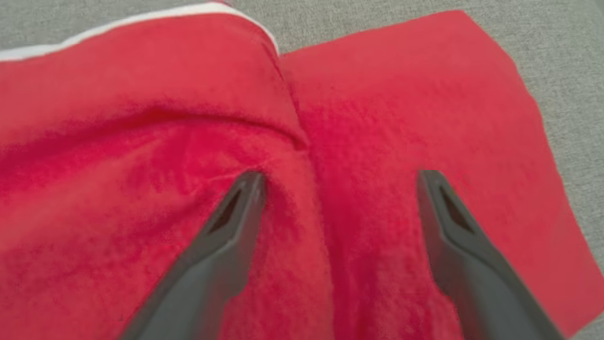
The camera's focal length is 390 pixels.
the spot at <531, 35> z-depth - 0.16 metres
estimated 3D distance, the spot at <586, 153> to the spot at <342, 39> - 0.11 metres
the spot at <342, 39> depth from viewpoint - 0.16 metres
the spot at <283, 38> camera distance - 0.16 metres
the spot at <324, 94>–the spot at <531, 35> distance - 0.10 metres
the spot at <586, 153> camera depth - 0.15 metres
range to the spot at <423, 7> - 0.17 metres
